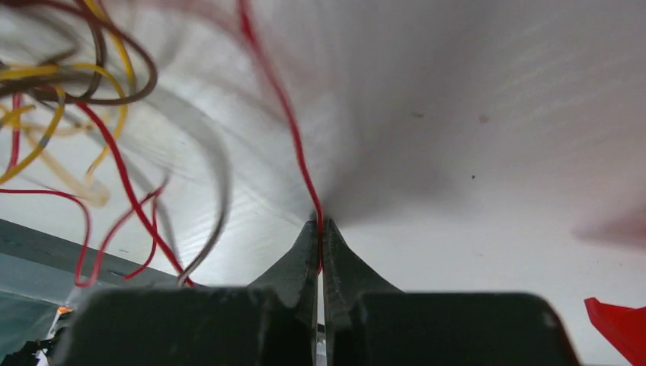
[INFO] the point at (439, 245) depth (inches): 6
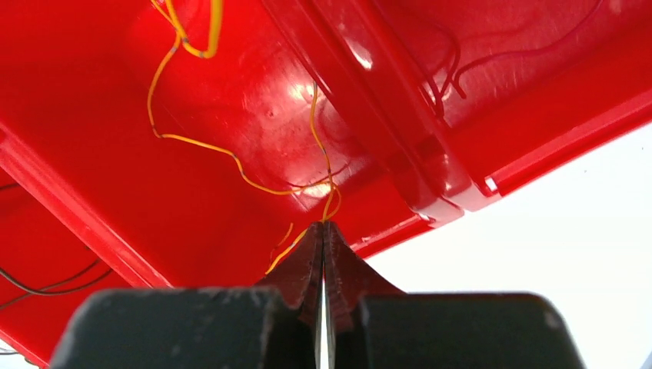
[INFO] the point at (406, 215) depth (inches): 6
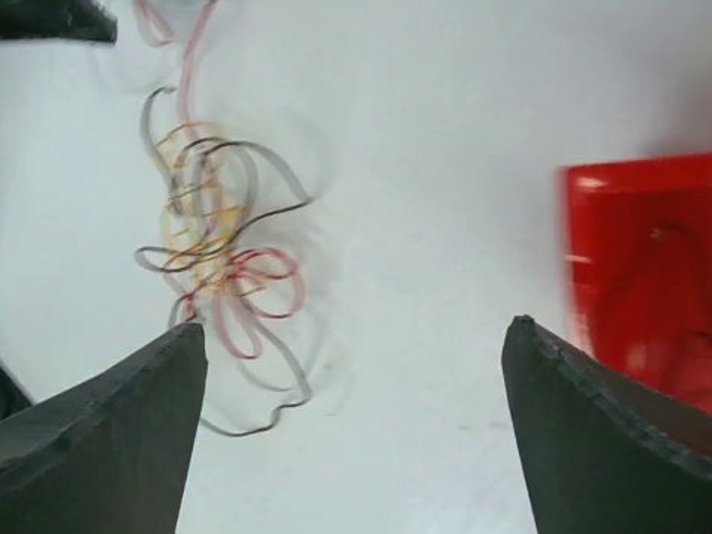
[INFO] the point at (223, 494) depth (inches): 17
